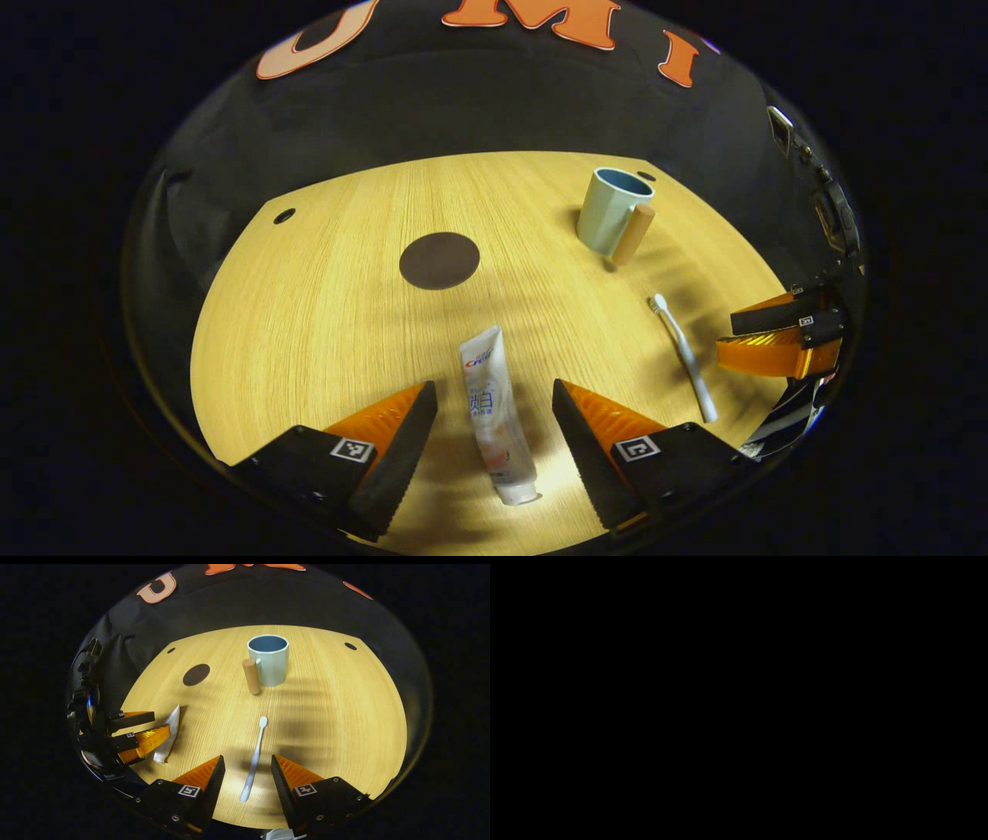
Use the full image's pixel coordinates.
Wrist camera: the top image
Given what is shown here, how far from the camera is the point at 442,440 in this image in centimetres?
14.2

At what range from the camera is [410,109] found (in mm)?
341

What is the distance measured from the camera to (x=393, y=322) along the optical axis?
20.6 centimetres

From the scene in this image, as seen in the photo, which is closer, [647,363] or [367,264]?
[647,363]

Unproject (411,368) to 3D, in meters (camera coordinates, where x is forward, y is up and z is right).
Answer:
(0.179, -0.077, -0.065)

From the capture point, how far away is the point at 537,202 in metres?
0.34

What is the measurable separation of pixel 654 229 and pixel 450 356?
1.140 ft

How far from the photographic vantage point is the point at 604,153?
20.58 inches

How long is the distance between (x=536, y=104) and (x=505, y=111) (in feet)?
0.24

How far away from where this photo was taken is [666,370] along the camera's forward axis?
6.86 inches

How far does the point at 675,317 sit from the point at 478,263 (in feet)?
0.74

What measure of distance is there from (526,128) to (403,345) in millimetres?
532

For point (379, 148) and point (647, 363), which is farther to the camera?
point (379, 148)

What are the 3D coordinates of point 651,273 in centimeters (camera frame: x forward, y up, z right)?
(25.3, 1.5, 19.0)

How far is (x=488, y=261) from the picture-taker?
0.841ft

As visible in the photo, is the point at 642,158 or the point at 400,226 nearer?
the point at 400,226

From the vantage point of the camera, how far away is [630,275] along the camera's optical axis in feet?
0.82
